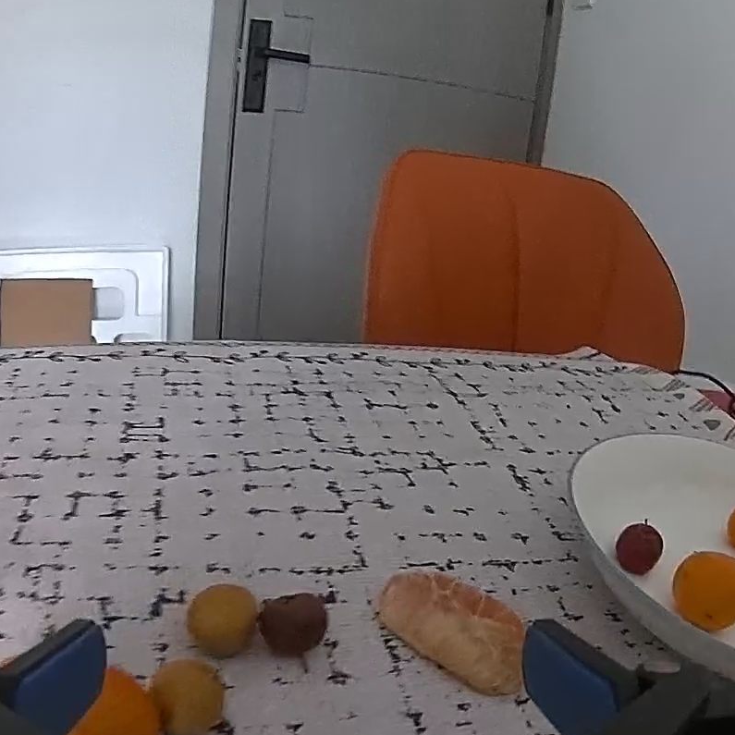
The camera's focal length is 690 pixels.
Query: Quick one: in the image, is the round white plate at pixel (676, 483) right of the dark brown fruit at pixel (296, 620) or left of it?
Result: right
Query: quick one: does the small orange fruit at pixel (712, 582) move right or left to get to the dark brown fruit at pixel (296, 620)?
Result: left
Query: Considering only the image's vertical axis, to reach the round white plate at pixel (676, 483), which way does the dark brown fruit at pixel (296, 620) need to move?
Result: up
Query: Is the gripper opening of 4 cm too narrow to fit around the dark brown fruit at pixel (296, 620)? Reply YES or NO.
Result: NO
Query: Depth from the camera, the round white plate at pixel (676, 483) as reference: is the dark brown fruit at pixel (296, 620) farther or closer?
Result: closer
